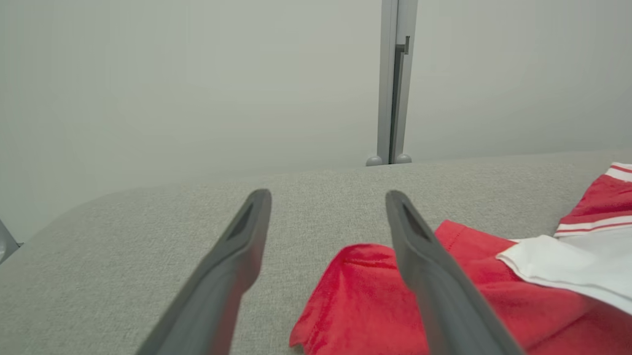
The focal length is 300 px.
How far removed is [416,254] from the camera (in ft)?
0.26

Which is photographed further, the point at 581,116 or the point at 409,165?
the point at 581,116

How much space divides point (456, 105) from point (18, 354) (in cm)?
74.2

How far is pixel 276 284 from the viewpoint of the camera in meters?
0.24

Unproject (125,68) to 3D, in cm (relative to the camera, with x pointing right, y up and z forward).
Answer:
(-37.0, 21.2, 60.0)

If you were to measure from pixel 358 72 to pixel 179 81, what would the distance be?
36.1cm

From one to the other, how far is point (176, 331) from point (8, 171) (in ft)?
3.06

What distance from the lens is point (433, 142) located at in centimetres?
69.5

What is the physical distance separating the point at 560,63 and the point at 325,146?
54.6 cm

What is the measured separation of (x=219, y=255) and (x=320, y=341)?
0.449ft

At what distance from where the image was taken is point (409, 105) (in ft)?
2.13

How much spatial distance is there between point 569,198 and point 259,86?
0.55 meters

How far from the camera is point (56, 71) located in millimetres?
597

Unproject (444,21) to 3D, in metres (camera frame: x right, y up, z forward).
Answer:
(0.251, 0.305, 0.564)

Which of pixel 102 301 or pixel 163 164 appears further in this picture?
pixel 163 164

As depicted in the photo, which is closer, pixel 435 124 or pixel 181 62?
pixel 181 62

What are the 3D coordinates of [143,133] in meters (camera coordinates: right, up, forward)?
(-0.372, 0.094, 0.668)

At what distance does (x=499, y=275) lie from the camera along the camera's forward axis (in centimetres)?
17.7

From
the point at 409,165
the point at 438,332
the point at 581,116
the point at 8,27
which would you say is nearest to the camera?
the point at 438,332

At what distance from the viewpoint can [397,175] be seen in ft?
1.28

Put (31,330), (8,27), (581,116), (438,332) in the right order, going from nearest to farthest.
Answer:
(438,332) → (31,330) → (8,27) → (581,116)

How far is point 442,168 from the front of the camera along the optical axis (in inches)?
15.63

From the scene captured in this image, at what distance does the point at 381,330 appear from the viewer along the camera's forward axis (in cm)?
18.2
